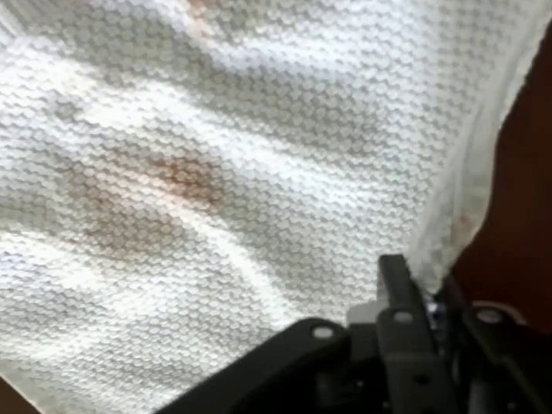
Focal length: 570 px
Question: How far apart are point column 285, row 60 and the white towel @ column 146, row 203 in real space, point to point?
Answer: 8.0 cm

Question: Measured from the camera, is point column 422, row 141 farther than point column 176, row 222? True or false?
Answer: False

Question: Estimate how far from the lens the white towel @ column 146, row 203 is.
Answer: 23.0 cm

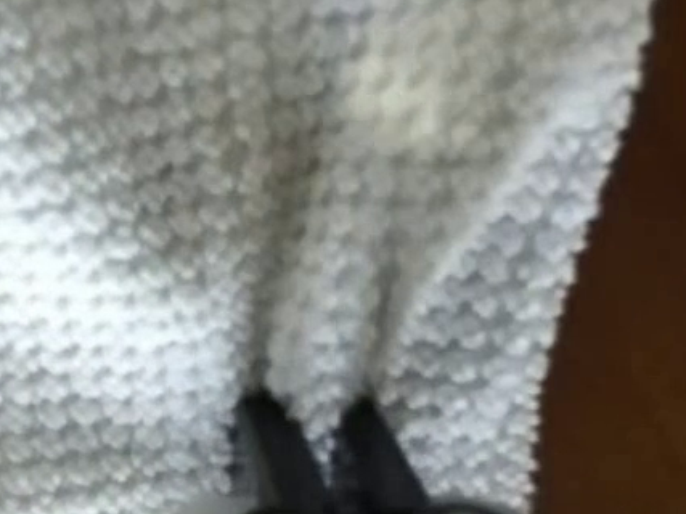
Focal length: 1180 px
Question: How far apart are point column 432, row 74 and point column 670, row 294 in real space, point to point?
Answer: 5.1 cm

Question: Estimate how far from the lens point column 65, row 18 is.
Answer: 14.6 cm

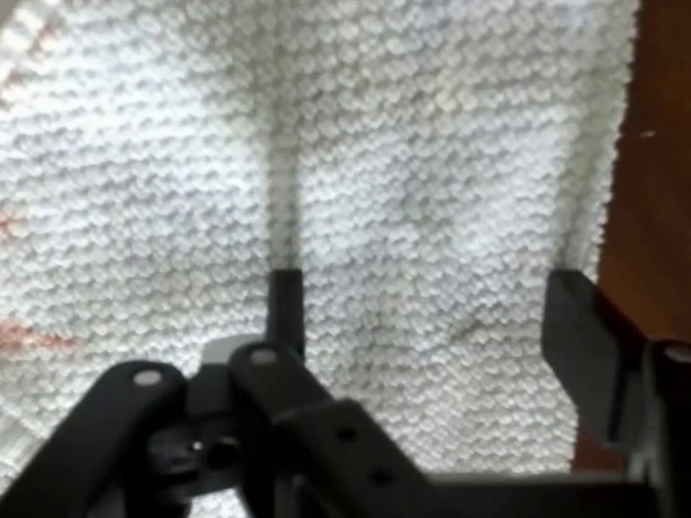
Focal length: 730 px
Question: How far apart are the towel @ column 151, row 166 and point column 634, row 6 in real space, point to point?
Answer: 10.5 cm

Question: Estimate how far from the lens point column 504, row 112 is.
Answer: 15.4 cm

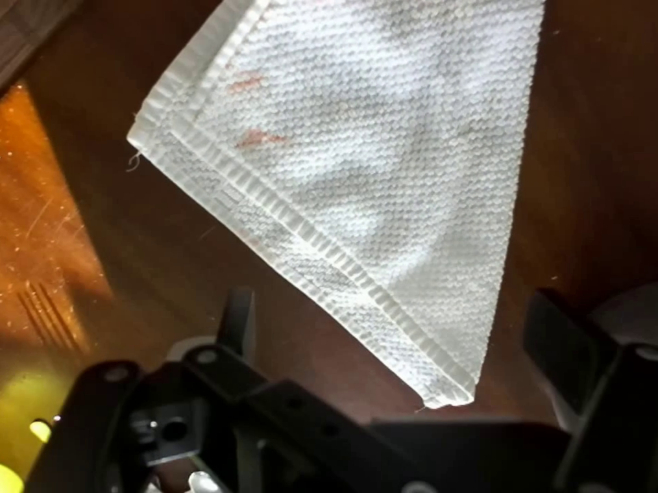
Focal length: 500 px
Question: How far apart are point column 27, row 336 and the white towel @ column 389, row 192 in real space, point to point?
Answer: 25.7 cm

Question: Estimate how far from the lens point column 64, row 470 is.
Answer: 7.9 cm

